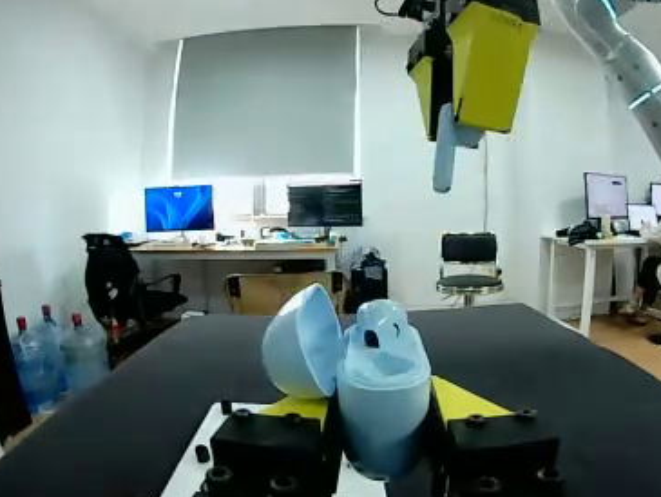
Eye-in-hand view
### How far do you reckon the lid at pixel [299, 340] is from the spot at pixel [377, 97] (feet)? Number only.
9.5

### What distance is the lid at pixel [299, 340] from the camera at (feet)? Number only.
0.3

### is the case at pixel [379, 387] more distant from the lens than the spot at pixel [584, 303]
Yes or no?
No.

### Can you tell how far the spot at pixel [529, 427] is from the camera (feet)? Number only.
0.2

